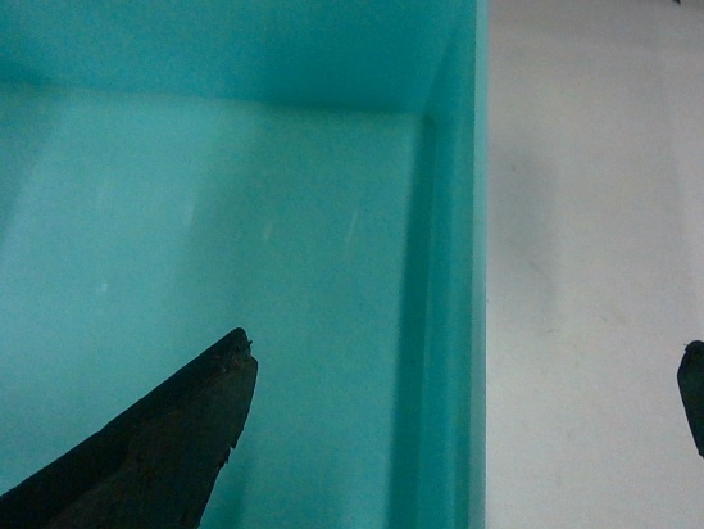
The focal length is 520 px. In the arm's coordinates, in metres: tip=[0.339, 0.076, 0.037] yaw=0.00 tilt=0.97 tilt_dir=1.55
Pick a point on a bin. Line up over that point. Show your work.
Bin: at (219, 208)
Going straight down, the gripper lands at: (449, 379)
Error right in the picture: about -0.106 m
Error up in the picture: about 0.094 m
Picture right, in the arm's axes = (cos(yaw), sin(yaw)) = (cos(0.00), sin(0.00)) = (1.000, 0.000)
Picture up, in the arm's axes = (-sin(yaw), cos(yaw)) = (0.000, 1.000)
Move = error right * picture right + error up * picture up = -0.106 * (1.000, 0.000) + 0.094 * (0.000, 1.000) = (-0.106, 0.094) m
New position = tip + move = (0.339, 0.076) + (-0.106, 0.094) = (0.233, 0.170) m
Distance to move = sqrt((-0.106)^2 + 0.094^2) = 0.142 m
Lined up to begin with (within 0.02 m)? 0.142 >= 0.02, so no
